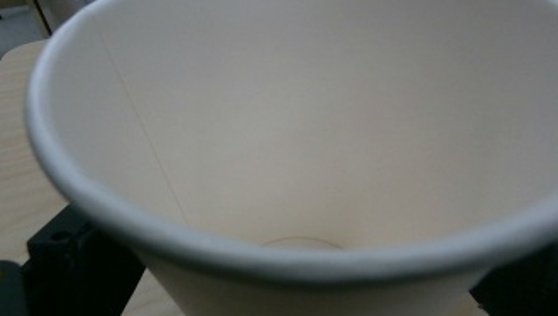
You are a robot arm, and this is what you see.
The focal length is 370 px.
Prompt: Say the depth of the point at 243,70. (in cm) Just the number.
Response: 11.3

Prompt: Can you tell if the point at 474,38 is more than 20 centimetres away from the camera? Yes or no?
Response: No.

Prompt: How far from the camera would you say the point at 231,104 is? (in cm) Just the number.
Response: 10.4

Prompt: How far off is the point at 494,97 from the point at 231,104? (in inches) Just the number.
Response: 2.6

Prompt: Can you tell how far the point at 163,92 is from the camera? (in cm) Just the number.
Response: 8.6

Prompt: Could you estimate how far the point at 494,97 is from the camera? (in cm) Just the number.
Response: 9.0

